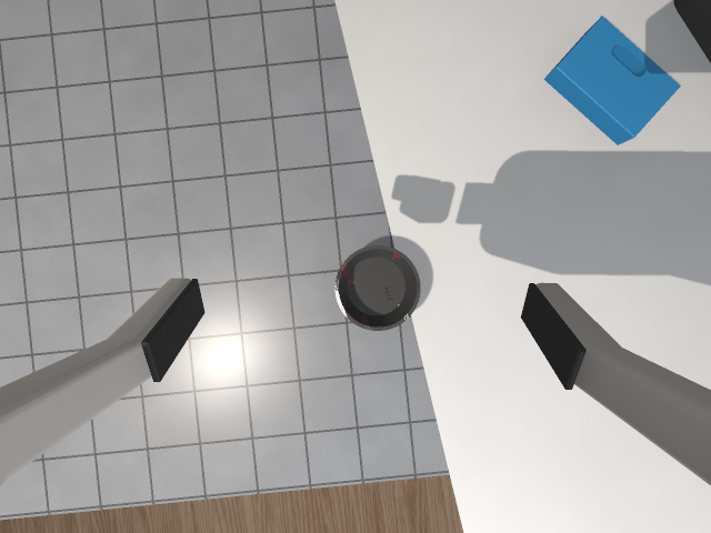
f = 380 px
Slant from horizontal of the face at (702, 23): 90 degrees
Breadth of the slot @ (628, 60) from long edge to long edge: 0.9 cm
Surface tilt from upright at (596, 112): 1 degree
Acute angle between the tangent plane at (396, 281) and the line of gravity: 90 degrees
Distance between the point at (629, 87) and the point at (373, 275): 21.0 cm
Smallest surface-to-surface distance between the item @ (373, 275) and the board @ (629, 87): 16.0 cm
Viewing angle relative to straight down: 0 degrees
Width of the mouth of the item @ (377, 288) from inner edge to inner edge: 5.1 cm
